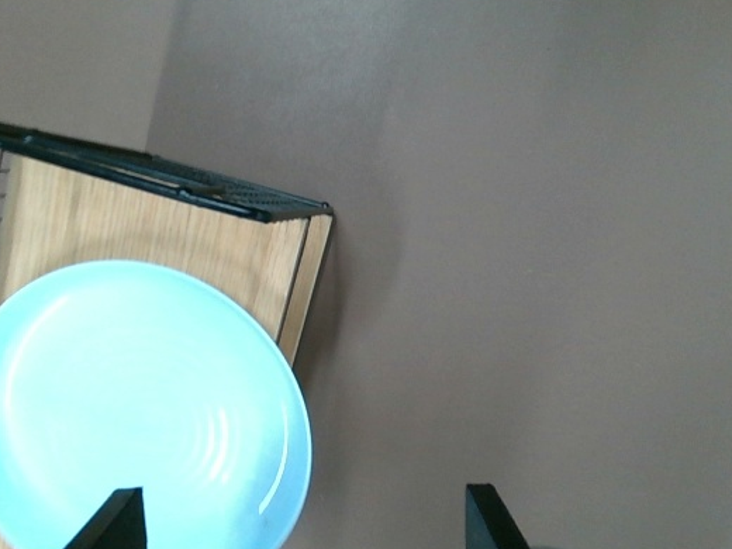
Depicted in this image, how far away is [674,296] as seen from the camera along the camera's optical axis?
42.9 cm

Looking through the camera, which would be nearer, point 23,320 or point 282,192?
point 23,320

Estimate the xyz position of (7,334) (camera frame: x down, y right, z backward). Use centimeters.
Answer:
(2.9, -17.7, -25.8)

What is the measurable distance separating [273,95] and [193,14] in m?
0.084

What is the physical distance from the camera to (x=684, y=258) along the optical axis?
1.395 feet

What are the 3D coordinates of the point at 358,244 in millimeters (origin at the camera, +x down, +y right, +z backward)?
(-23, -6, -429)

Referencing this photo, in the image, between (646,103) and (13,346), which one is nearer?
(13,346)

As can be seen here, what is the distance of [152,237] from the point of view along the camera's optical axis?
10.46 inches

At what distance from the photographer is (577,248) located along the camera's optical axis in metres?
0.426

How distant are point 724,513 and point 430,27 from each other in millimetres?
456

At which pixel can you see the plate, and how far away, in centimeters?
(133,428), 27.4 centimeters

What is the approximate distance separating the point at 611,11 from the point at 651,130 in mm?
89

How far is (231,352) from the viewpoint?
264 mm

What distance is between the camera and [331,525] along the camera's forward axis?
1.523 feet

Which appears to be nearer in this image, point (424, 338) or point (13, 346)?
point (13, 346)

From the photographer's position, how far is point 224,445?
273 millimetres

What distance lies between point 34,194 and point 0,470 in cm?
14.4

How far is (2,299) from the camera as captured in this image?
0.892 feet
